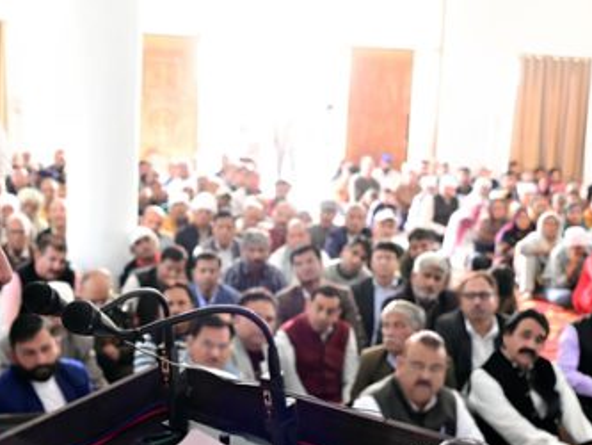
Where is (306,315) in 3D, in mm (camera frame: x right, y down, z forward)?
(51, 445, 4329)

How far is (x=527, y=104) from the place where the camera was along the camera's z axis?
13082mm

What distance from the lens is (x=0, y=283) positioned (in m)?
0.91

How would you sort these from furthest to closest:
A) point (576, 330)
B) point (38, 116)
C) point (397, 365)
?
point (38, 116) → point (576, 330) → point (397, 365)

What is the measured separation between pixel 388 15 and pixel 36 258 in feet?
27.7

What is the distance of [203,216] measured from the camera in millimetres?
7096

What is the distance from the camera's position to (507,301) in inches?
206

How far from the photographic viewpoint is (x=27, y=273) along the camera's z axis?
17.6ft

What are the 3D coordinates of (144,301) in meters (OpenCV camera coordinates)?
(-0.49, 0.26, 2.98)

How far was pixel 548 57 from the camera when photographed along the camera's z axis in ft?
42.9

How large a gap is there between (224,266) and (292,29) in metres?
7.01

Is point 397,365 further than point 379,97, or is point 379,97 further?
point 379,97

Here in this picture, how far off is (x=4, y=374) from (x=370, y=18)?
33.4ft

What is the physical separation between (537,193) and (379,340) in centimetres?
663

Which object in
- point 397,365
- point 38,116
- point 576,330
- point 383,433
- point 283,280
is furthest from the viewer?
point 38,116

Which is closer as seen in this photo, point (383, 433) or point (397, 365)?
point (383, 433)

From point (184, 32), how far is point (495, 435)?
9.59 metres

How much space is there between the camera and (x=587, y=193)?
41.0 feet

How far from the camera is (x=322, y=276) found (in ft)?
17.8

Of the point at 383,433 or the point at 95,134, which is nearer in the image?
the point at 383,433

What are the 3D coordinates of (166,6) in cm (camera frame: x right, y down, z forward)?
(-170, -280, 1226)

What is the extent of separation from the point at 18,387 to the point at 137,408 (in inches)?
87.0

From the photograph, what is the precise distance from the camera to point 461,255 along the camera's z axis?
354 inches
